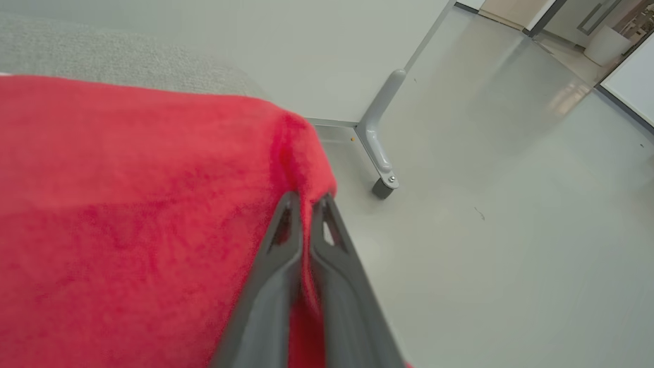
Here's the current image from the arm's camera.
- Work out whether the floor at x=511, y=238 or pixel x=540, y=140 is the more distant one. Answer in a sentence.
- It's pixel x=540, y=140.
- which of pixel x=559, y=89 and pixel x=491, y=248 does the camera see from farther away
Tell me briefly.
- Probably pixel x=559, y=89.
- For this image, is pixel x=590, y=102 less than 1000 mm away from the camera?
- no
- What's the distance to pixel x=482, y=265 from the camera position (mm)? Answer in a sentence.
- The depth is 901 mm.
